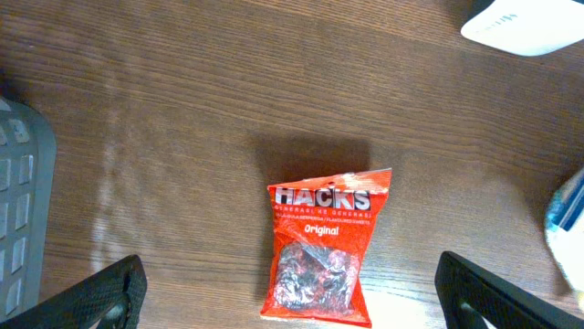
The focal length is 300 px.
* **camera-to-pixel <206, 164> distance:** 29 centimeters.
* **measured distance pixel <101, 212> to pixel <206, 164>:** 11 centimeters.
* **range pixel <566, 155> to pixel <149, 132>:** 44 centimeters.
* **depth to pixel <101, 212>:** 29 centimeters.
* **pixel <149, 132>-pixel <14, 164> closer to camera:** Pixel <14, 164>.
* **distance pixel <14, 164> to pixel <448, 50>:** 38 centimeters.
